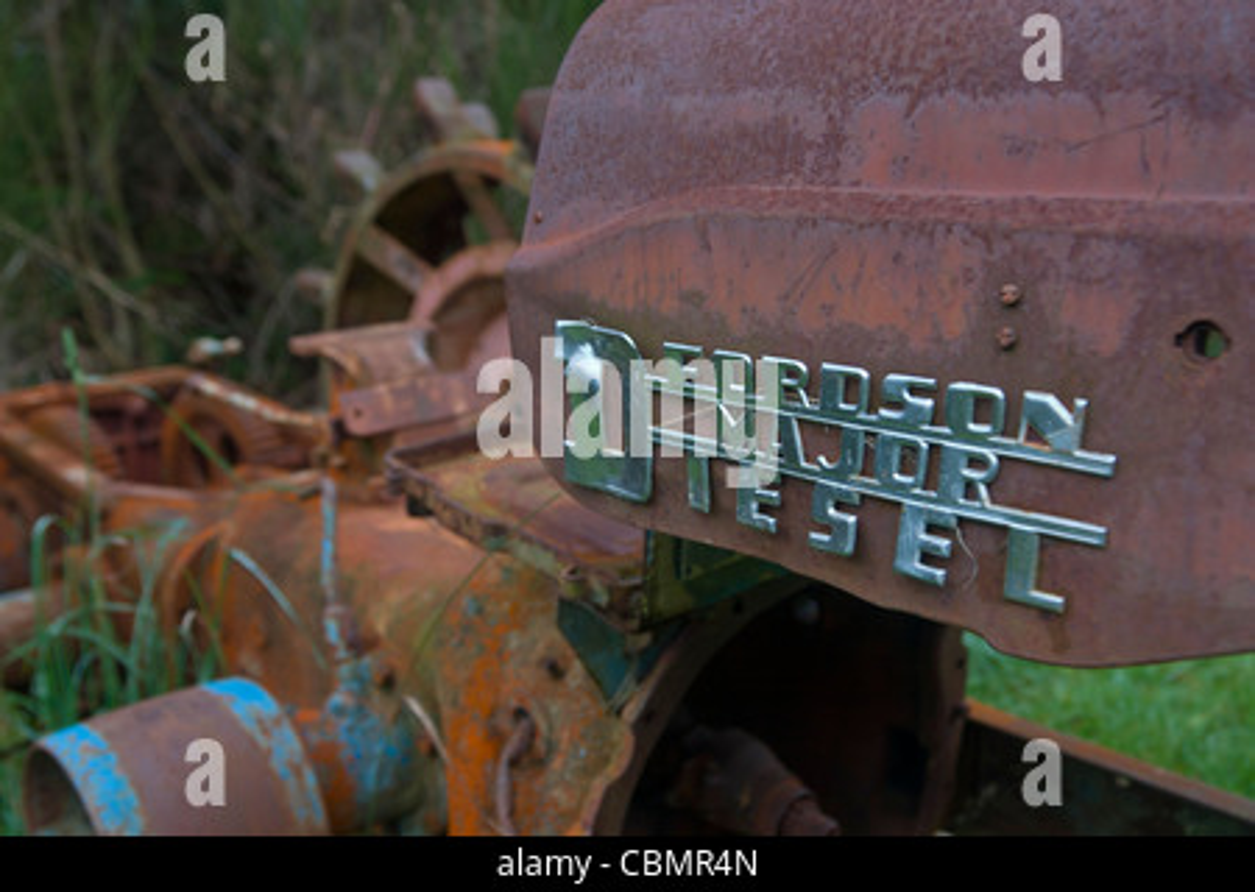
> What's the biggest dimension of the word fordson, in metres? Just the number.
0.37
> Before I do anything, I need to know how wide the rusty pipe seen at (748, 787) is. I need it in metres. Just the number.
0.08
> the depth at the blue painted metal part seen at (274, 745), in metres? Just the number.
1.72
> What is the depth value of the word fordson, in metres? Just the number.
1.21
